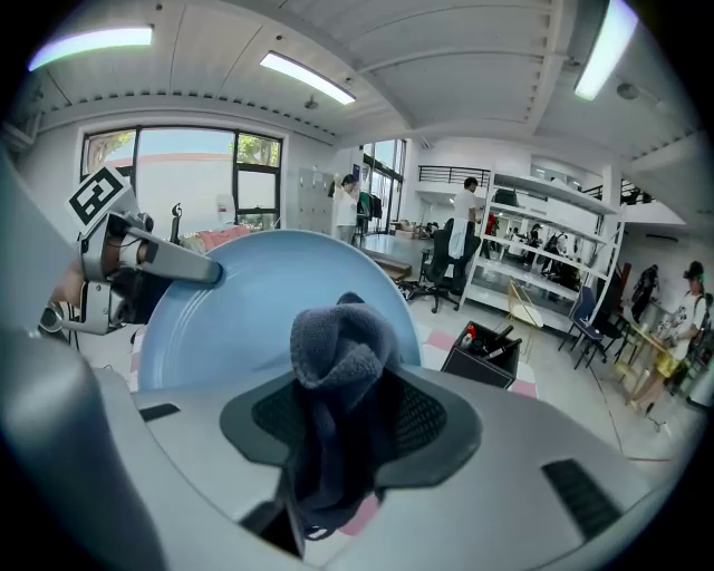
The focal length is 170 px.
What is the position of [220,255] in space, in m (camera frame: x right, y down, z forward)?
(-0.148, -0.028, 0.158)

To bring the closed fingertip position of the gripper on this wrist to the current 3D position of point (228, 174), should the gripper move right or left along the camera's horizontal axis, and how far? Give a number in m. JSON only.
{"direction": "left", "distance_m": 2.210}

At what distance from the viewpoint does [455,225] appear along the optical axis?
1.51 meters

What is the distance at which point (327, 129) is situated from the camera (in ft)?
9.82

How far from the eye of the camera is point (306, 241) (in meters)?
0.18

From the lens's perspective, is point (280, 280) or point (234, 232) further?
point (234, 232)

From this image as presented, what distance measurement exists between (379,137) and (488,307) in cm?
360.8

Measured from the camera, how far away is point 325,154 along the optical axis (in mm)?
3314

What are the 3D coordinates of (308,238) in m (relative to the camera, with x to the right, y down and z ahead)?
(-0.049, -0.046, 0.175)

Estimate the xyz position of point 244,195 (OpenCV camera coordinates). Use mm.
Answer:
(-2033, -1600, 2639)

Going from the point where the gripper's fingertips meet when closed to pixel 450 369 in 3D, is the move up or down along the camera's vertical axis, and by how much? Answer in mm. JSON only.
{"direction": "down", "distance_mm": 64}

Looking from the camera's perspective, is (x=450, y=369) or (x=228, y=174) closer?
(x=450, y=369)

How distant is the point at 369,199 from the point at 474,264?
3570 millimetres

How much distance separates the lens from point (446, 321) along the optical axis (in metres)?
1.77

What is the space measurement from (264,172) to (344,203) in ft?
6.37

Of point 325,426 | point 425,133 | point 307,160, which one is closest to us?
point 325,426

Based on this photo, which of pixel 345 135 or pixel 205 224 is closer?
pixel 205 224

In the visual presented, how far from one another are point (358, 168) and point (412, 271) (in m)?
3.26

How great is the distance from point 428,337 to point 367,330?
1.169 feet

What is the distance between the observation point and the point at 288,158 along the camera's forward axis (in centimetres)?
278.6

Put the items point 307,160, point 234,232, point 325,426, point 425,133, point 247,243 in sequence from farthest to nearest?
point 307,160 > point 425,133 > point 234,232 > point 247,243 > point 325,426

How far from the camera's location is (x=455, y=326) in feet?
5.58

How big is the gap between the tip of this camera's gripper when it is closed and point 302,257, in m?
0.12

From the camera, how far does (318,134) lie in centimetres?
296.2

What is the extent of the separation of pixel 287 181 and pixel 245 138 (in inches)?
45.92

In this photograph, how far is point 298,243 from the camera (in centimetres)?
17.8

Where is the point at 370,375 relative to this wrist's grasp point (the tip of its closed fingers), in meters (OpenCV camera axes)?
(0.015, -0.010, -0.035)
